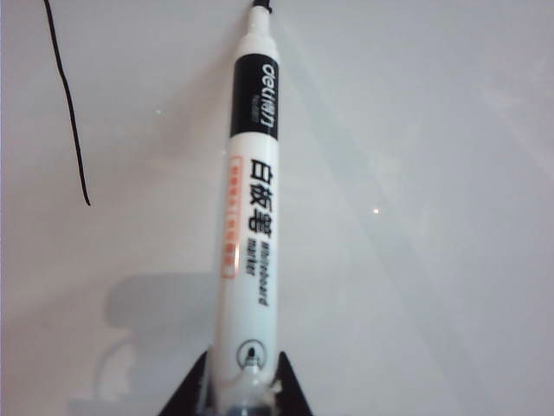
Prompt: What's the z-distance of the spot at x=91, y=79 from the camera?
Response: 0.172 m

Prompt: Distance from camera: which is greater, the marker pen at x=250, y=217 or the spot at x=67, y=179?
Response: the spot at x=67, y=179

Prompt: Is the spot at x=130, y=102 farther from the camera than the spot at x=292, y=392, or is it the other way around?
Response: the spot at x=130, y=102

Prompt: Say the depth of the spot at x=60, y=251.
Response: 0.225 m

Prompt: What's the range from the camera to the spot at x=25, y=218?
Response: 0.220 m

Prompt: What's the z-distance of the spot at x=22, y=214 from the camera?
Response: 0.218 m

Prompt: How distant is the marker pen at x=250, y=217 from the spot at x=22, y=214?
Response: 0.173 m

